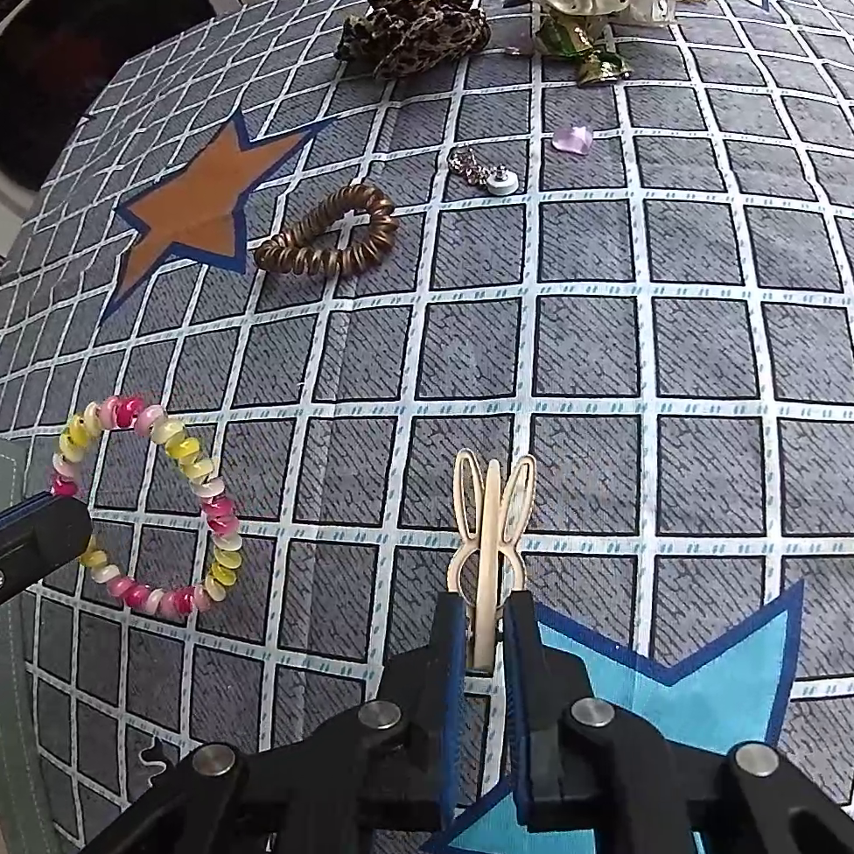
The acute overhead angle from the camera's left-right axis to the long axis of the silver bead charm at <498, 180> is 50 deg.
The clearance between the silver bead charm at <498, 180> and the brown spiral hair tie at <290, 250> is 3.2 cm.
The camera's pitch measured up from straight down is 27 deg.
